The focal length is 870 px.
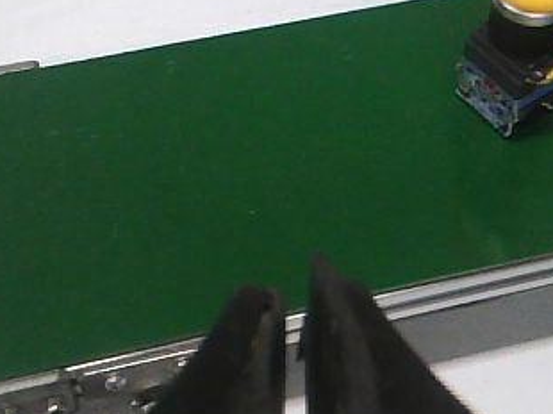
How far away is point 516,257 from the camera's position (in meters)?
0.33

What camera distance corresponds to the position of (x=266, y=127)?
374mm

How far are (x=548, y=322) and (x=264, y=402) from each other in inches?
11.78

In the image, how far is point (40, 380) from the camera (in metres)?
0.31

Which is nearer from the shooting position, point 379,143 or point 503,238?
point 503,238

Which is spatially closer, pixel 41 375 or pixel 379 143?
pixel 41 375

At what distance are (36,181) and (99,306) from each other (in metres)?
0.07

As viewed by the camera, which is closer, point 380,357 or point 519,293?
point 380,357

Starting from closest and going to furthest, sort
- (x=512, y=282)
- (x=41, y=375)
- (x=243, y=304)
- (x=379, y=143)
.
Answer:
1. (x=243, y=304)
2. (x=41, y=375)
3. (x=512, y=282)
4. (x=379, y=143)

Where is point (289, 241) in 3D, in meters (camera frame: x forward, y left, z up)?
(0.340, -0.005, -0.013)

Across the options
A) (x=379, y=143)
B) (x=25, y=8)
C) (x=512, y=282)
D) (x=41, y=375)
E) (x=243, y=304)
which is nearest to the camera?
(x=243, y=304)

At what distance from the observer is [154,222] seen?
34.7cm

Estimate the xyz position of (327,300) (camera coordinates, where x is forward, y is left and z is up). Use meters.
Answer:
(0.113, -0.007, -0.012)

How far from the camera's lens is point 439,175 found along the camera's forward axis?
1.165 feet

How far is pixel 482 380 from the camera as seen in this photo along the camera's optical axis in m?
0.38

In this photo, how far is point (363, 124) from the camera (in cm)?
37.3

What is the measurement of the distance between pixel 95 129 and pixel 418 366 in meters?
0.30

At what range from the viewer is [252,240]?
34.1cm

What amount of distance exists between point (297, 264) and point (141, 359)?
0.07 m

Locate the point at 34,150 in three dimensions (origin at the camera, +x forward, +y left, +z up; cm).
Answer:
(37.1, 10.2, 2.4)

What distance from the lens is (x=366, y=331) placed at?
0.337ft

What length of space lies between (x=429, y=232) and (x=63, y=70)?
7.11 inches

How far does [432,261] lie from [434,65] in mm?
104
